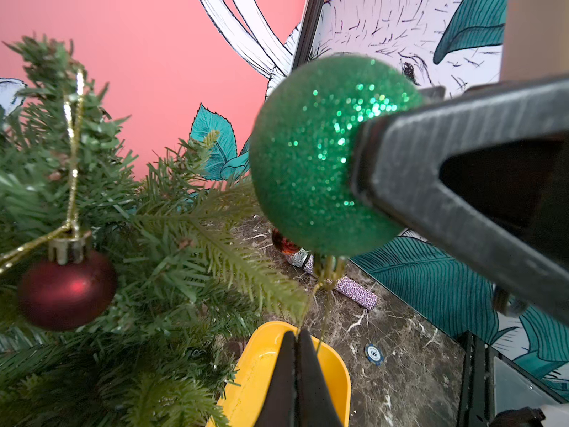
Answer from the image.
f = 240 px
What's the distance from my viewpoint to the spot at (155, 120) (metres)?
approximately 0.529 meters
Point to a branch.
(242, 266)
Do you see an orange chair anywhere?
no
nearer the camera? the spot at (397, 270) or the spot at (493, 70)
the spot at (493, 70)
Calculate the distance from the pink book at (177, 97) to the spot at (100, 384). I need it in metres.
no pink book in this image
